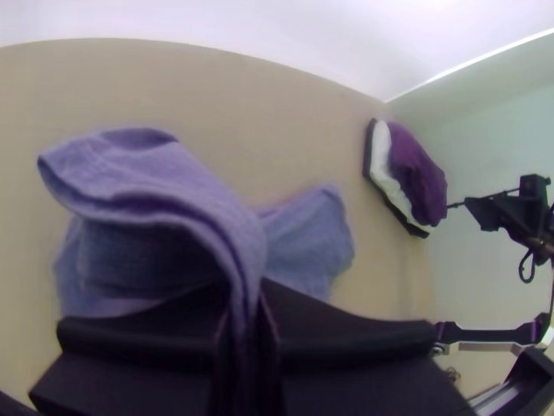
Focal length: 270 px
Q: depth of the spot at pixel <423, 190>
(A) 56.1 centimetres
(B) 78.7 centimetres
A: A
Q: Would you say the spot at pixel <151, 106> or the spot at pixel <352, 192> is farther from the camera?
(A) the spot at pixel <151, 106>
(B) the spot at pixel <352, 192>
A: B
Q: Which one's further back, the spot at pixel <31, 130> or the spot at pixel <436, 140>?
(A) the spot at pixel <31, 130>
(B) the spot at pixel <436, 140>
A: B
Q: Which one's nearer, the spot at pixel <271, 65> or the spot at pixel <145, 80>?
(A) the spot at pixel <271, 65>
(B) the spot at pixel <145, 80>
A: B
